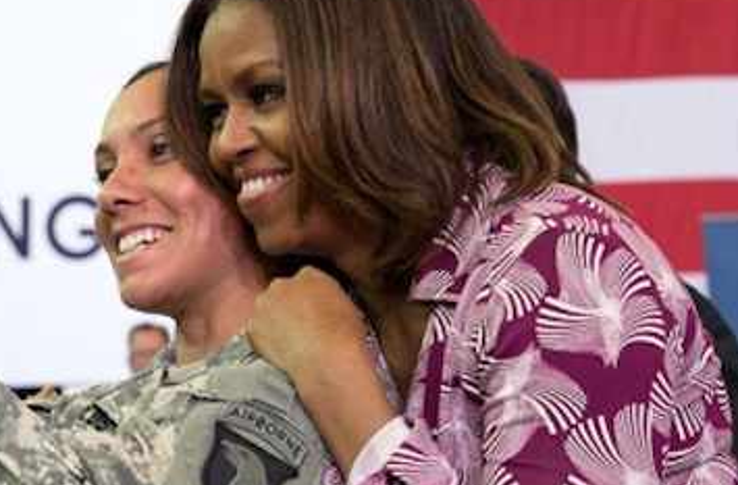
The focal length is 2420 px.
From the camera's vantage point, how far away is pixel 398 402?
5.78 feet

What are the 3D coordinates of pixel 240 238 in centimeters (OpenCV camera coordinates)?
(-10, 0, 182)

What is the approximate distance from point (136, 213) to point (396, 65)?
25 cm

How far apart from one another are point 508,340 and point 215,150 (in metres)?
0.28

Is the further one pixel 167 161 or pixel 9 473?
pixel 167 161

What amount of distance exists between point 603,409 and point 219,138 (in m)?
0.35

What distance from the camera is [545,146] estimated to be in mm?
1694

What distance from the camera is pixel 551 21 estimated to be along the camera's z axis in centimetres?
926

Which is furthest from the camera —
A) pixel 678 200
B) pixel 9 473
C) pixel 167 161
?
pixel 678 200

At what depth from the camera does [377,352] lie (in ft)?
5.80

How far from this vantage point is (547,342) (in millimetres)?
1582

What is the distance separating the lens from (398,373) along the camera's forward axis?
179 centimetres

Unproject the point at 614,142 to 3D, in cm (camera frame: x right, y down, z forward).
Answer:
(93, -38, 919)

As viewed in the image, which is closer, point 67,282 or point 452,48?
point 452,48

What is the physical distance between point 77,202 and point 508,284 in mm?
7889

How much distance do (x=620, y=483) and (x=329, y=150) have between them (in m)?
0.30

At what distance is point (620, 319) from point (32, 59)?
8.02 metres

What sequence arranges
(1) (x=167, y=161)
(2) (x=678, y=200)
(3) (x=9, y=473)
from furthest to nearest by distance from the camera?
1. (2) (x=678, y=200)
2. (1) (x=167, y=161)
3. (3) (x=9, y=473)

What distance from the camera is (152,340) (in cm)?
864

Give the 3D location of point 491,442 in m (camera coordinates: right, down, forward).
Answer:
(0.08, 0.13, 1.59)

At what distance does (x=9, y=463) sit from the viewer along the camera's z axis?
60.2 inches

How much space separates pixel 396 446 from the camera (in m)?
1.61

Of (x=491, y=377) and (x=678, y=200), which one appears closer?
(x=491, y=377)
